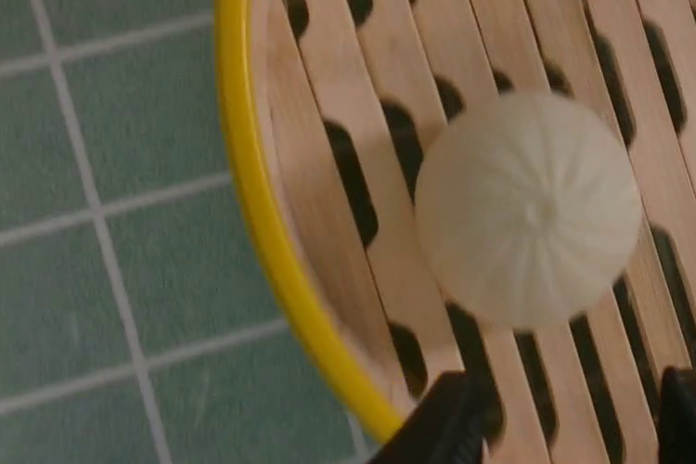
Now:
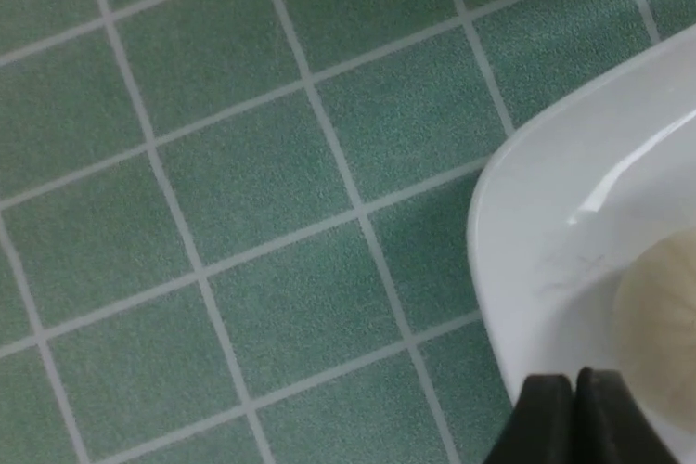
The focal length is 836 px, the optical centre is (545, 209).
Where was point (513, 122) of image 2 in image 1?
out of view
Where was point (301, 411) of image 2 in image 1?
out of view
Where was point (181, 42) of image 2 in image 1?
out of view
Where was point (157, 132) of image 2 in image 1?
out of view
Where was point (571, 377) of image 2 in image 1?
on the gripper
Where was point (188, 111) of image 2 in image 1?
out of view
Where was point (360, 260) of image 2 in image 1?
out of view
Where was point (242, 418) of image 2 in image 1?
out of view
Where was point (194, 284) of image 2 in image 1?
out of view
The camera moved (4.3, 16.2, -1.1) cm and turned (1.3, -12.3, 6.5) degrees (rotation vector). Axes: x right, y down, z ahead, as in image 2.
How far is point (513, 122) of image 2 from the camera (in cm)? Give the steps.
Same point in image 1: out of view, so can't triangulate
Estimated depth ≈ 23.9 cm
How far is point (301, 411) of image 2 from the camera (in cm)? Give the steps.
Same point in image 1: out of view, so can't triangulate
Estimated depth ≈ 23.8 cm
